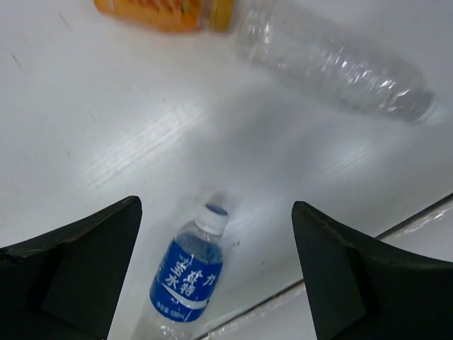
Input: The small bottle near x=348, y=72 or the orange bottle near x=167, y=15: which is closer to the fingertips of the gripper?
Output: The orange bottle.
Input: gripper needs to line up with the blue-capped bottle near x=187, y=274 — move left or right?
Output: Left.
Input: With respect to the image's vertical axis, is the blue-capped bottle near x=187, y=274 displaced down or up from the small bottle near x=348, y=72?
Output: Down.
